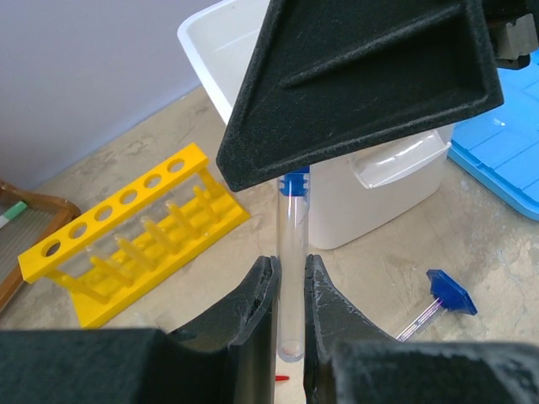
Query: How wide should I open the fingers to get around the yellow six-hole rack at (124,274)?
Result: It measures about 115 millimetres.
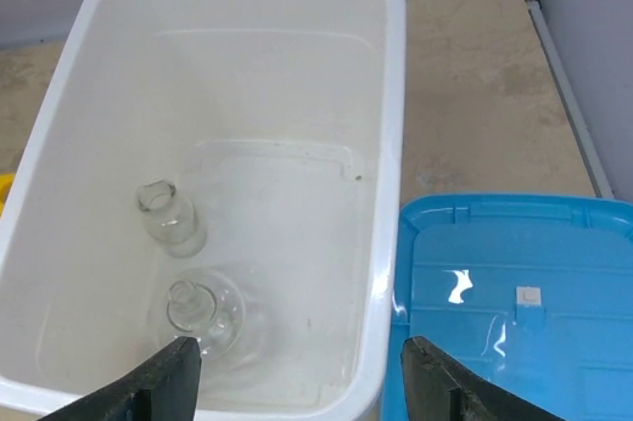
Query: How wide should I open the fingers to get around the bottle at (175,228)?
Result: It measures about 43 millimetres.
